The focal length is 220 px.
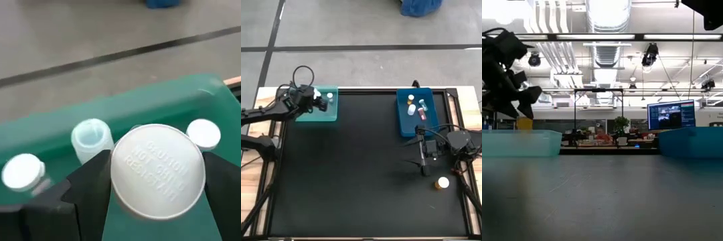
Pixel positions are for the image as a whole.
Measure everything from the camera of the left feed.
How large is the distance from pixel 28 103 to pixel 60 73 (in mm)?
302

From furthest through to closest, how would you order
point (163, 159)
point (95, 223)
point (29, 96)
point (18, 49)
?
point (18, 49) → point (29, 96) → point (163, 159) → point (95, 223)

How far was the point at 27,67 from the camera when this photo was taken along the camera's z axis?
1554 mm

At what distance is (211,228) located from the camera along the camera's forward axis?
0.597 feet

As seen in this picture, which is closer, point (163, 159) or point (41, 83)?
point (163, 159)

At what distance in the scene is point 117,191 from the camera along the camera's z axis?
0.096 m

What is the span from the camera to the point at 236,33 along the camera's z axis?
161.2 cm

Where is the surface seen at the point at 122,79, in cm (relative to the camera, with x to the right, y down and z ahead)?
(1.4, -26.9, 142.8)

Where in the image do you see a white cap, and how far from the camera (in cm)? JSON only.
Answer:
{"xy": [157, 170], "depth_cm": 9.7}

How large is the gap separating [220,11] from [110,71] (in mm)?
1149

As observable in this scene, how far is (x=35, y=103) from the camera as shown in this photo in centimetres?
135.9

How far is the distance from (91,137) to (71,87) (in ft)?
4.263

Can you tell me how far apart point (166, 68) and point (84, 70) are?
554 millimetres

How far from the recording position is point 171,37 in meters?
1.638

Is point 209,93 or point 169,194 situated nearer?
point 169,194

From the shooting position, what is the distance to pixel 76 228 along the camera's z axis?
6.1cm

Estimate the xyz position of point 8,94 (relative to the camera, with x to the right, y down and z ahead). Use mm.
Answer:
(-701, -162, 1418)

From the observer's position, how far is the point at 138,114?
0.668 ft
